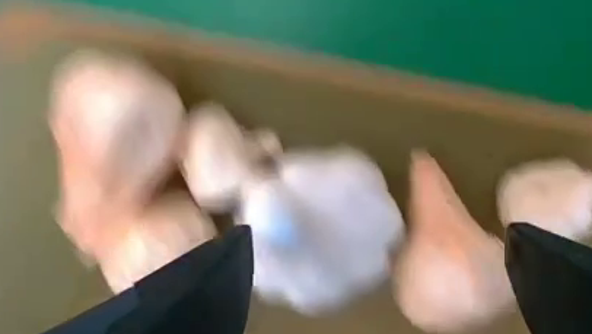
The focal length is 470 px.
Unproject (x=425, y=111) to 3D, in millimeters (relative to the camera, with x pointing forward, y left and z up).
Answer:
(192, -54, 23)

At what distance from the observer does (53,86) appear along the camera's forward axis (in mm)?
200

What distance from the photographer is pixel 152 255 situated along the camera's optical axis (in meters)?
0.170

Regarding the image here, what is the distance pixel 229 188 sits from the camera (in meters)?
0.171

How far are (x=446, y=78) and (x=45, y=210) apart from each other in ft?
0.588

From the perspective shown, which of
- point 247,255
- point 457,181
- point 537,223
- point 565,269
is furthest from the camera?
point 457,181

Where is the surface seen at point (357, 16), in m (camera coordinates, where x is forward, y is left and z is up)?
(0.187, -0.025, 0.060)

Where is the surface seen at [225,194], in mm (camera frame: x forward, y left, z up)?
(171, 25, -10)

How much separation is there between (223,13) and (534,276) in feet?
0.491

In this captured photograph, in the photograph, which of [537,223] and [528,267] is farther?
[537,223]

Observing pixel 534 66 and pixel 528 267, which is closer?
pixel 528 267

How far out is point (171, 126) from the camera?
16.2cm

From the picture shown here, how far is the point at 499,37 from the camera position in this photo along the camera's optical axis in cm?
18.4

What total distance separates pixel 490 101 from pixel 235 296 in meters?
0.141

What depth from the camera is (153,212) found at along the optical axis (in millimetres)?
173

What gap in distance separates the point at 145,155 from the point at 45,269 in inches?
3.85

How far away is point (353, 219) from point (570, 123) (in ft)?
0.342

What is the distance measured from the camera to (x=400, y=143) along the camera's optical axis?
196 mm

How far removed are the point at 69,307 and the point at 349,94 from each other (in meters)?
0.157

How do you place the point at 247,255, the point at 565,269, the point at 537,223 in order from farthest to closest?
1. the point at 537,223
2. the point at 247,255
3. the point at 565,269

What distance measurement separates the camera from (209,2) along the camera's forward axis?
0.189m

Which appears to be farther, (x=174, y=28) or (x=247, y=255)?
(x=174, y=28)

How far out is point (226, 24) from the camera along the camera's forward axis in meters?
0.190
